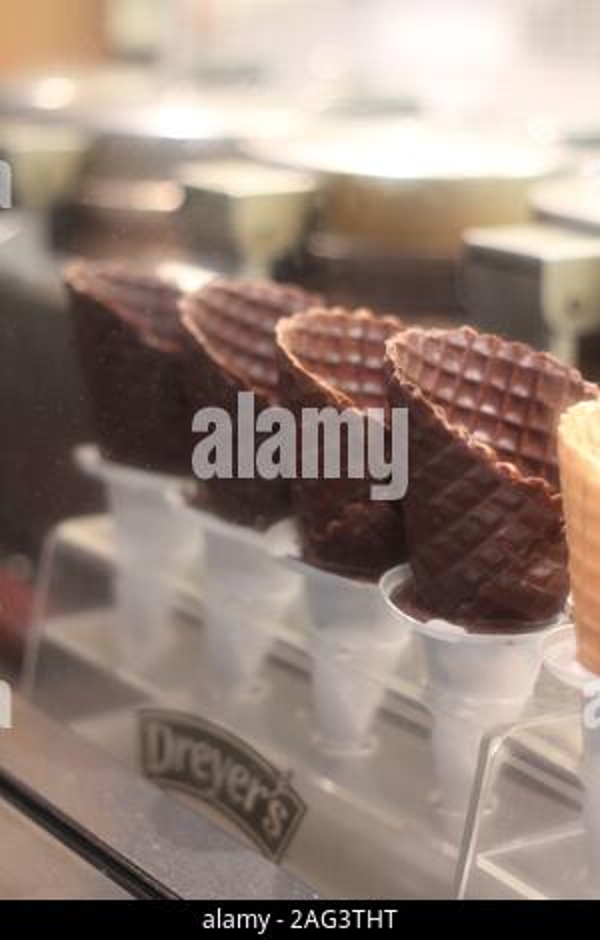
1. Can you tell if the clear acrylic holder at [267, 697] is more than 90 centimetres away from the camera? Answer in JSON.
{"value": true}
2. Need depth of the white paper cone wrapper at [469, 695] from the camera. Answer in cm. Answer in JSON.
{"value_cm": 113}
3. closest to cam between the spot at [421, 505] and the spot at [415, 221]? Answer in JSON.
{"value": "spot at [421, 505]"}
4. Checking: how far is the chocolate dipped waffle cone at [341, 387] from the clear acrylic holder at [267, 697]? Answer in cm. Answer in JSON.
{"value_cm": 18}
